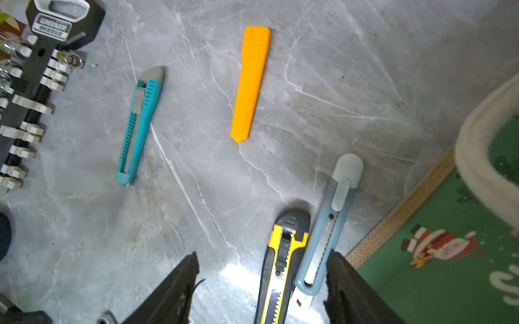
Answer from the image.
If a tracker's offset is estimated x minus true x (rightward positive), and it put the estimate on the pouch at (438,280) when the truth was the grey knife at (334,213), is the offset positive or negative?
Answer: positive
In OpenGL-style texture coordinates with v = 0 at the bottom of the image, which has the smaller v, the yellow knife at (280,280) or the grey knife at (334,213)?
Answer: the yellow knife
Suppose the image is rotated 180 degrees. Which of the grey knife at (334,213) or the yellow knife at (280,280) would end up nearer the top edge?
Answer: the yellow knife
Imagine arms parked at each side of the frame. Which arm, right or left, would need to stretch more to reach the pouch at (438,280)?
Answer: left
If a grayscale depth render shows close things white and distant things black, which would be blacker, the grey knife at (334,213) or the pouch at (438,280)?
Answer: the grey knife
